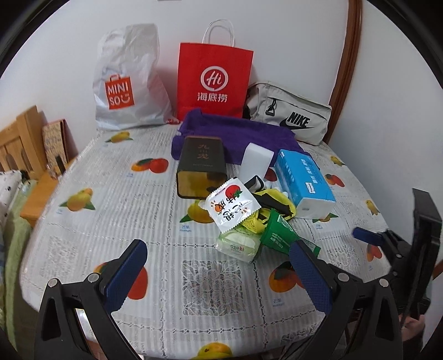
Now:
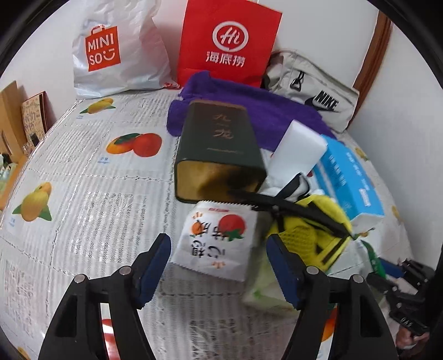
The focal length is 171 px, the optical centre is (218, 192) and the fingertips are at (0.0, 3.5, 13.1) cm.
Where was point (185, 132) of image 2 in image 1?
[182, 156]
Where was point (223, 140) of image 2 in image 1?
[203, 159]
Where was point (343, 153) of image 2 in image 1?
[298, 159]
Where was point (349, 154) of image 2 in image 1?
[304, 160]
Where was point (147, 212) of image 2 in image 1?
[161, 203]
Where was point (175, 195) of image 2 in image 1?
[177, 193]
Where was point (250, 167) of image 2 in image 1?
[218, 173]
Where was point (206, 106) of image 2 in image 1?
[195, 139]
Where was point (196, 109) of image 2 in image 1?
[188, 142]
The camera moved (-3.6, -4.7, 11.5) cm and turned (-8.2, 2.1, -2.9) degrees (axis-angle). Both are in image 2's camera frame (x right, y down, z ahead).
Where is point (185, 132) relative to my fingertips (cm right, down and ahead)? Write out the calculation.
Same point in image 1: (182, 156)
Lens distortion: small
Without the rotation = (182, 156) rotated by (8.2, -2.1, 2.9) degrees = (176, 127)
Disparity in x = 176 - 185 = -9 px, too small to triangulate
Depth: about 15.1 cm
Right of the camera: about -3.1 cm
Down from the camera: about -5.6 cm
Offset = (right, down, depth) - fingertips = (-3.1, -5.6, 15.1) - (0.0, 3.5, 13.1) = (-3.1, -9.1, 2.0) cm
Between the fingers? no
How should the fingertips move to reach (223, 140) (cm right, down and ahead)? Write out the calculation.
Same point in image 1: (203, 159)
Lens distortion: small
Without the rotation = (203, 159) rotated by (8.2, -2.1, 2.9) degrees = (198, 132)
Disparity in x = 198 - 223 = -25 px
Pixels from centre = 198 - 218 = -20 px
Depth = (focal length * move right - pixels from centre * move ahead) / disparity = (171 * (-3.6) - (-20) * 11.5) / (-25) = (-615.6 - (-230)) / (-25) = -385.6 / (-25) = 15.4 cm
Right of the camera = (x - centre x) * depth / focal length = (223 - 218) * 15.4 / 171 = 0.5 cm
Down from the camera = (y - centre y) * depth / focal length = (140 - 192) * 15.4 / 171 = -4.7 cm
Offset = (right, down, depth) - fingertips = (0.5, -4.7, 15.4) - (0.0, 3.5, 13.1) = (0.5, -8.2, 2.3) cm
Between the fingers? no
